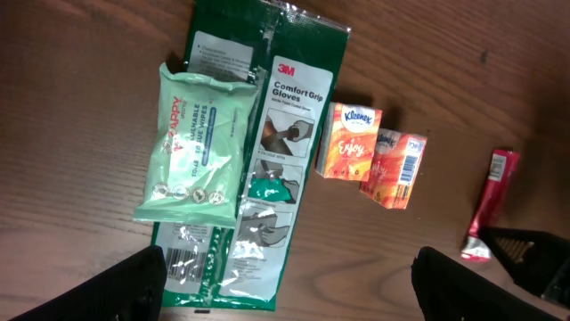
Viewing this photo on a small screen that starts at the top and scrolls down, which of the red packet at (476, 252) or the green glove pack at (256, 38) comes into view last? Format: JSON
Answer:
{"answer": "the red packet"}
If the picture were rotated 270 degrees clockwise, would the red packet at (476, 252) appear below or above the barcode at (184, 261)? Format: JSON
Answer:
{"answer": "above"}
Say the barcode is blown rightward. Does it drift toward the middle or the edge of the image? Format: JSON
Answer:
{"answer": "the middle"}
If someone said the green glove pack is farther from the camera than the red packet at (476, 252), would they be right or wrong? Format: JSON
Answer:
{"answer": "wrong"}
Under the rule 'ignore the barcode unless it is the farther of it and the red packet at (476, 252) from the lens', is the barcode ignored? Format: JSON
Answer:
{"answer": "yes"}
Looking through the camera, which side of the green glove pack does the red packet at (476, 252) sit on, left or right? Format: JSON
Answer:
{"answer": "right"}
